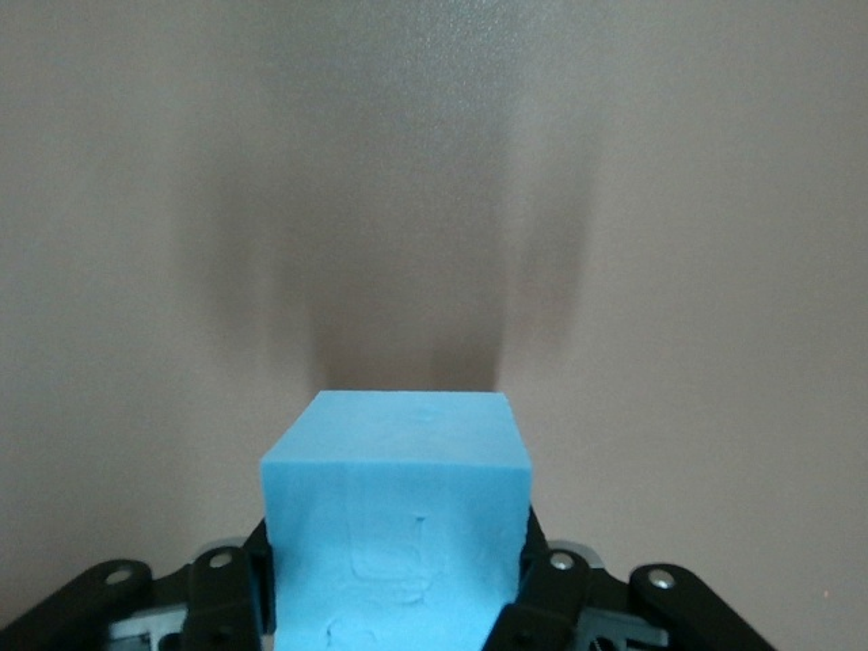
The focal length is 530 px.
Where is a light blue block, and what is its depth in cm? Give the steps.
Position in the image: (396, 488)
Edges: (266, 520), (525, 520)
Size in pixels = 525 − 266 = 259 px
True size ≈ 5.8 cm
Depth = focal length × true size ÷ size in pixels = 530 × 5.8 ÷ 259 = 11.9 cm
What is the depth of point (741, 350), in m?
0.20
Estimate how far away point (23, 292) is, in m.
0.19
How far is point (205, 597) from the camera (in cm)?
9.8
